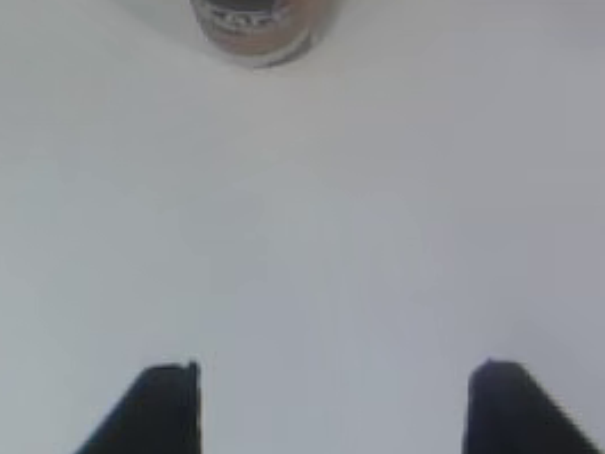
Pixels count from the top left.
pixel x=206, y=300 distance from lens: 44.5 centimeters
distance from camera to pixel x=227, y=384: 43.9 centimeters
pixel x=122, y=377 camera depth: 44.2 centimeters
depth reading for pixel x=370, y=393: 43.5 centimeters
distance camera to pixel x=135, y=49: 46.6 centimeters
point-to-point distance pixel x=227, y=158–pixel x=122, y=377: 9.6 centimeters
